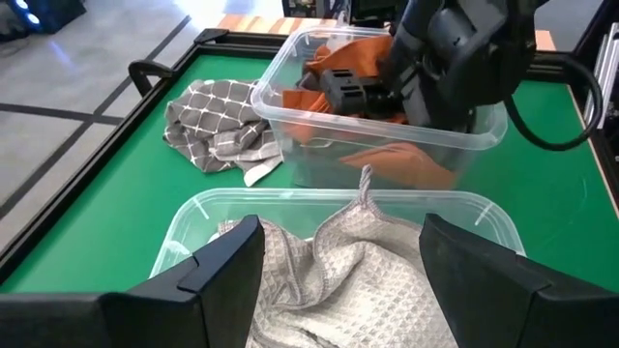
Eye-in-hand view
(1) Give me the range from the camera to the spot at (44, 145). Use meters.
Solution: Approx. 1.789 m.
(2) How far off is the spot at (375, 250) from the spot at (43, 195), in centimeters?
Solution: Approx. 192.6 cm.
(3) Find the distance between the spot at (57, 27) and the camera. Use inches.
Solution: Approx. 104.9 in.
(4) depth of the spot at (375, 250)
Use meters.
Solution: Approx. 0.247 m.
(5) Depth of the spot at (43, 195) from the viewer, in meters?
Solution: Approx. 1.560 m.
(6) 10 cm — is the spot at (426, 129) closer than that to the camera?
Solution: No.
